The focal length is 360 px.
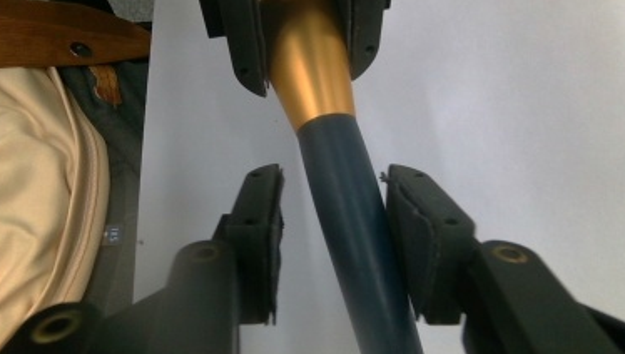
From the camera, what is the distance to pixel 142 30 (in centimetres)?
35.0

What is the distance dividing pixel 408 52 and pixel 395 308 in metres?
0.145

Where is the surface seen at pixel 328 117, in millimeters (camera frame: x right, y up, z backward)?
(4, 17, -102)

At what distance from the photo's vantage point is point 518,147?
17.3cm

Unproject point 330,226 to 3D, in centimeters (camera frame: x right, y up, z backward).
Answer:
(0.4, -1.1, -8.3)

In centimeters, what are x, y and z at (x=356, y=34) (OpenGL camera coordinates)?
(1.3, 4.3, -10.9)

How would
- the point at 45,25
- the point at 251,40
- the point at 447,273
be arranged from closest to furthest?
the point at 447,273, the point at 251,40, the point at 45,25

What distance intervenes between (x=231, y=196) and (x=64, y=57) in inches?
7.75

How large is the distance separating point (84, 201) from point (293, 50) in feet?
0.600

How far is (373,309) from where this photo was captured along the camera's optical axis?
0.254ft

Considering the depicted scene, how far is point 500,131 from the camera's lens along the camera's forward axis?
0.175 meters

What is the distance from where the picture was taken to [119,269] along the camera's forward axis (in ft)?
0.719

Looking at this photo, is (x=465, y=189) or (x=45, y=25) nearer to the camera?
(x=465, y=189)

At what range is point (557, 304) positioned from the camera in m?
0.056

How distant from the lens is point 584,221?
16.4 cm

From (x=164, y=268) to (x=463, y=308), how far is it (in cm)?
13.3

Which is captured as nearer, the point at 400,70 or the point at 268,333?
the point at 268,333

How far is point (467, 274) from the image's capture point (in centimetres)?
6.9

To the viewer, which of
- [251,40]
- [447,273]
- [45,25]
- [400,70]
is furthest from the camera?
[45,25]

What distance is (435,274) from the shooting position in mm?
71

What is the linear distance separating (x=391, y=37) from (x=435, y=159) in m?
0.068

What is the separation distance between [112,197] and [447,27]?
0.749ft

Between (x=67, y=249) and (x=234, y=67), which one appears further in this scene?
(x=67, y=249)
